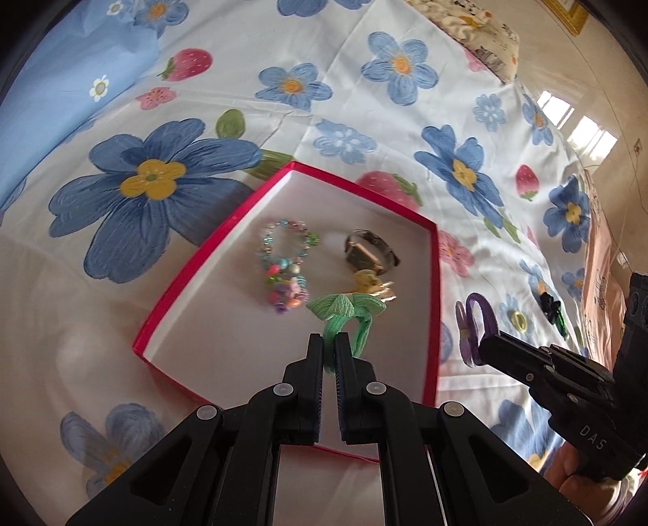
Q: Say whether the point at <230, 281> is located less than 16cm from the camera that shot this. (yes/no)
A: No.
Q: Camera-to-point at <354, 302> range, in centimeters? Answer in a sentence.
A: It's 13.9cm away.
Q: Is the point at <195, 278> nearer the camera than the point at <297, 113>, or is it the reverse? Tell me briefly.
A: The point at <195, 278>, by the look of it.
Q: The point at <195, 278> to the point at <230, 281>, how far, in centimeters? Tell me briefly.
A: Roughly 3.2cm.
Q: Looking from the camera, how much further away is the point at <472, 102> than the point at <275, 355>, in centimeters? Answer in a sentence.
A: The point at <472, 102> is farther by 24.2cm.
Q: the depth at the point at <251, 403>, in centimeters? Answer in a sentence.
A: I'd say 7.3cm.
